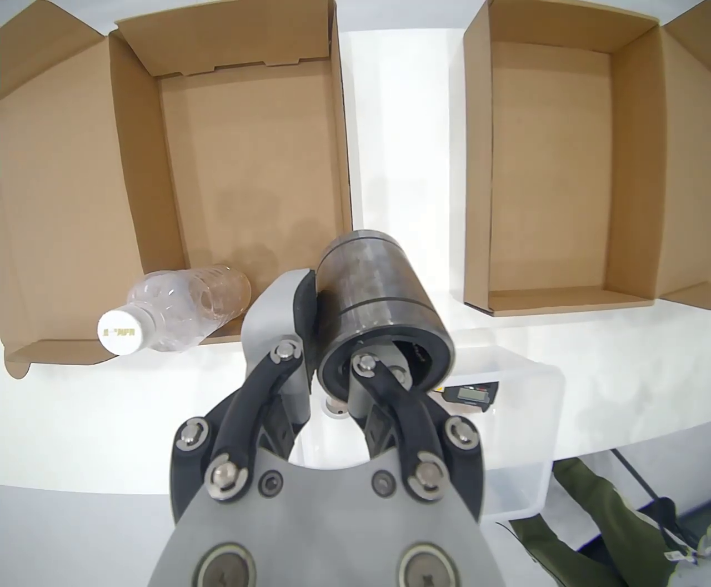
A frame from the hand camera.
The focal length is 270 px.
Along the camera's viewing axis, the spot at pixel 168,56 is 25.9 centimeters out.
Between the spot at pixel 557,412 and the steel linear bearing at 374,284, the object deeper in the scene is the spot at pixel 557,412.
From the look of it, the spot at pixel 195,250 is 32.6 centimeters from the camera.
The direct distance between the spot at pixel 290,238 and the steel linear bearing at 374,284 works out to 22.9 centimeters.
The distance between the lens and the spot at pixel 389,186 is 31.9 centimeters.
Along the camera's viewing axis, the spot at pixel 376,171 is 31.6 centimeters out.
The distance from the spot at pixel 168,56 to the spot at pixel 389,186 is 27.6 centimeters.
The distance from the camera to the spot at pixel 497,215 is 32.6 centimeters.
